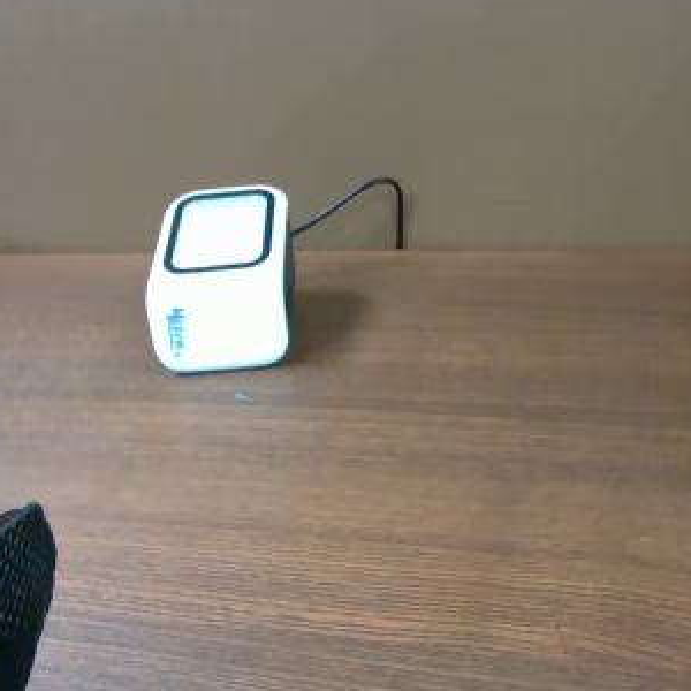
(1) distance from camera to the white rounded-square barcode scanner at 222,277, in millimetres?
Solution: Roughly 482 millimetres.
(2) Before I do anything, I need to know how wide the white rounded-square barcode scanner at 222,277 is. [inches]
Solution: 3.6 inches
